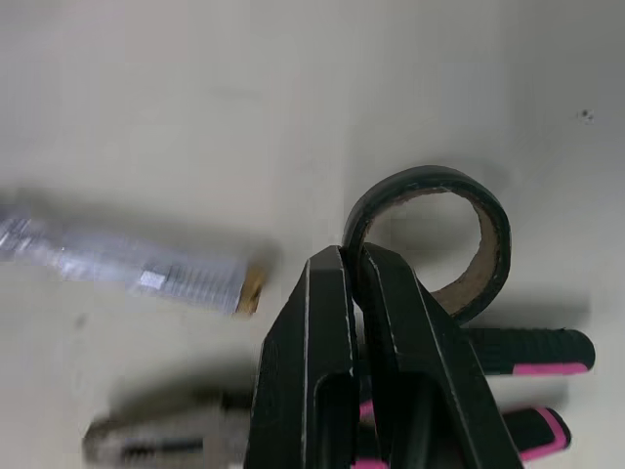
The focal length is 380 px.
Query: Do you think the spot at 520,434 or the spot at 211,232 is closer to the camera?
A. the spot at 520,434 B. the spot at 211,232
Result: B
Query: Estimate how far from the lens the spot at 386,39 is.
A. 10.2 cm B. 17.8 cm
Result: A
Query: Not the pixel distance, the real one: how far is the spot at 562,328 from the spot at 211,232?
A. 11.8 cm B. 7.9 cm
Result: A
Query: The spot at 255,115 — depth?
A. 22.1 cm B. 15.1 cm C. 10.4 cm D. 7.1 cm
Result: C
